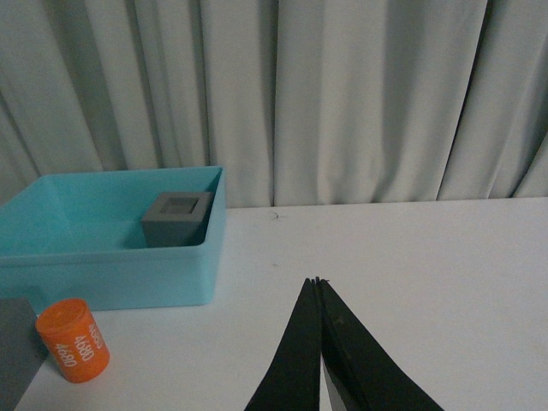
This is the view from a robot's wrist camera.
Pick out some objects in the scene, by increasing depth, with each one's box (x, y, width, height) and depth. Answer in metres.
orange cylinder: [36, 298, 74, 85], 0.327 m
dark gray block: [0, 298, 48, 113], 0.356 m
gray square block: [140, 192, 74, 55], 0.482 m
gray curtain: [0, 0, 548, 206], 0.550 m

